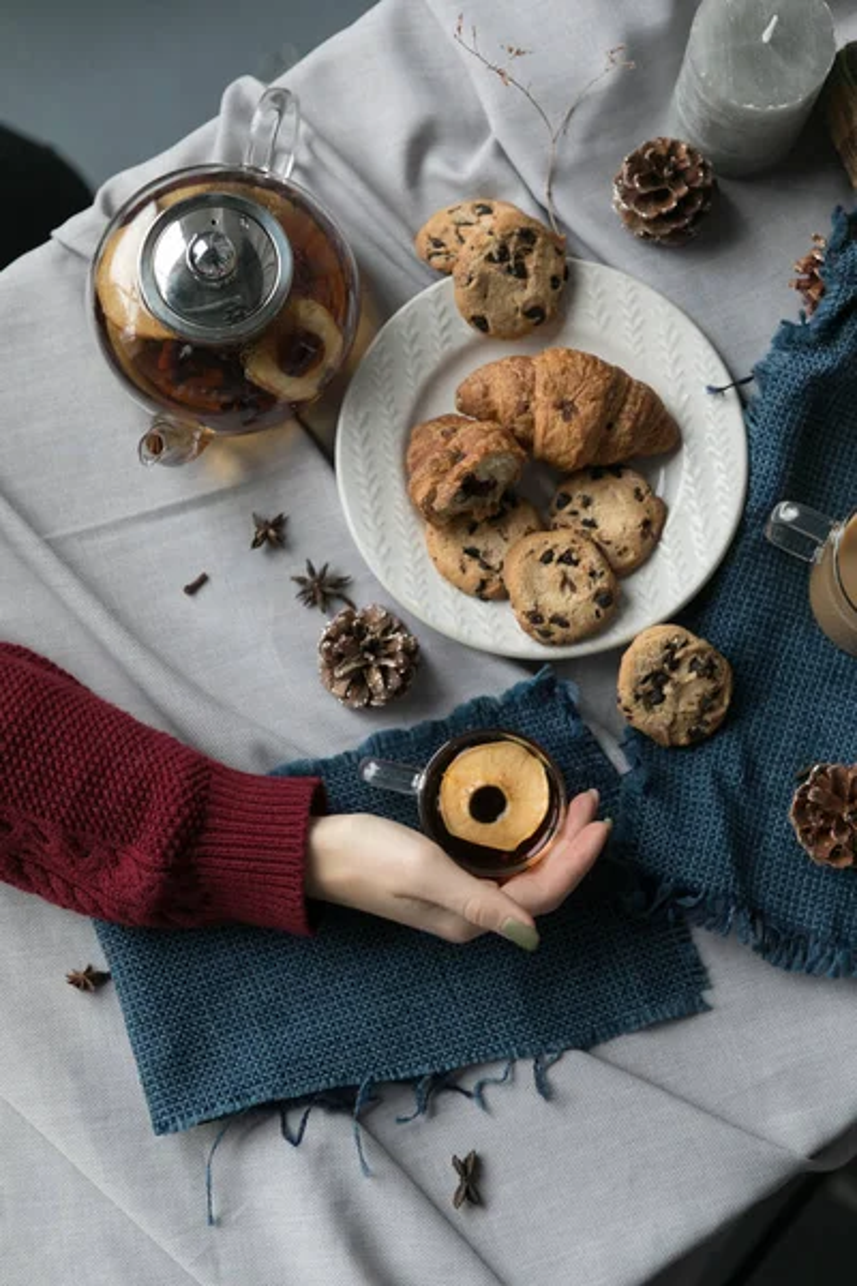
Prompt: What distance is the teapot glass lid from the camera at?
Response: approximately 105.2 cm

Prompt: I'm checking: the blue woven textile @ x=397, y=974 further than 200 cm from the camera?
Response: no

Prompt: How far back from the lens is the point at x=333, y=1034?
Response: approximately 110.6 cm

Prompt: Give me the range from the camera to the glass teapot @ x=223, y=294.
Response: approximately 105.7 cm

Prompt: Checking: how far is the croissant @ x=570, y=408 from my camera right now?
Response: approximately 110.0 cm

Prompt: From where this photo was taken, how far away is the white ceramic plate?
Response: approximately 115.8 cm

